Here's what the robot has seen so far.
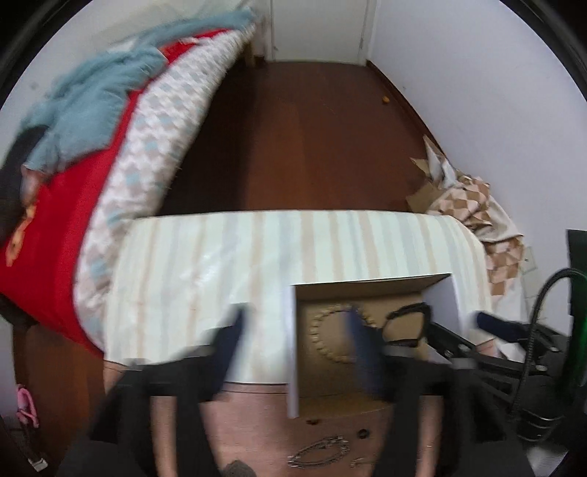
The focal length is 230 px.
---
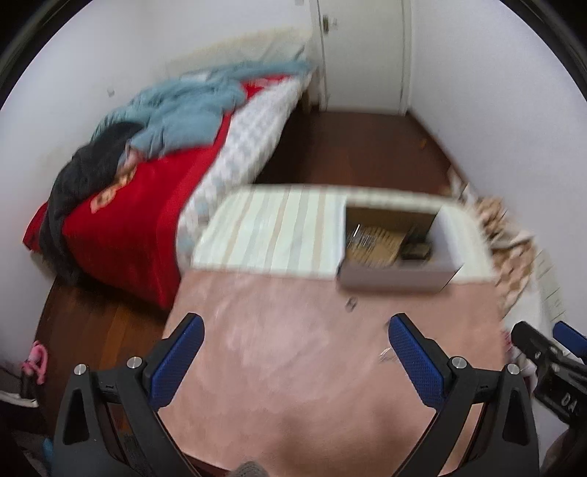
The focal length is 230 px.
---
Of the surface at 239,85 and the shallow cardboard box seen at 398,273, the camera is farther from the surface at 239,85.
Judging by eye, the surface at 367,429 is 0.206 meters from the camera.
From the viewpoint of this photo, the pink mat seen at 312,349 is 0.284 meters away.
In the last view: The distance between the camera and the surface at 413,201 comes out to 0.434 meters.
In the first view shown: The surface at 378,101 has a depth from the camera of 1.230 meters.
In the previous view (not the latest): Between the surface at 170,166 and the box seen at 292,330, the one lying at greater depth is the surface at 170,166.
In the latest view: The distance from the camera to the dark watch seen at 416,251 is 0.337 meters.
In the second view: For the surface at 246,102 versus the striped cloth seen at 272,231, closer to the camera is the striped cloth seen at 272,231.
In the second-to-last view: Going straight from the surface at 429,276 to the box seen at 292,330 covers 0.149 meters.
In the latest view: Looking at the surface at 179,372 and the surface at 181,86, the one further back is the surface at 181,86.
